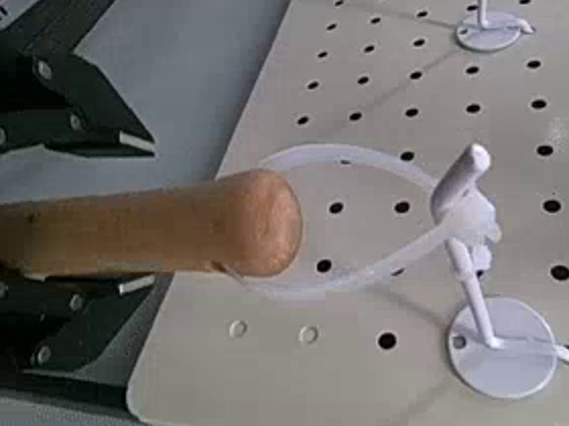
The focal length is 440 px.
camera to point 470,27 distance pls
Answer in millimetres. The range from the camera to point 470,27 is 231 millimetres.
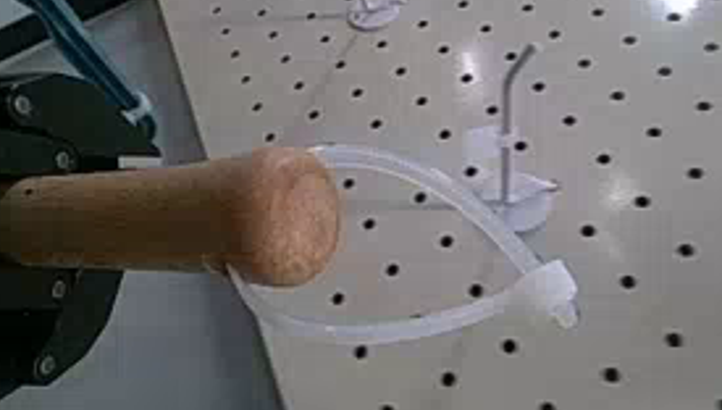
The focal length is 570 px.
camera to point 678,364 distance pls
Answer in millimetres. The range from the camera to point 678,364 is 215 millimetres.
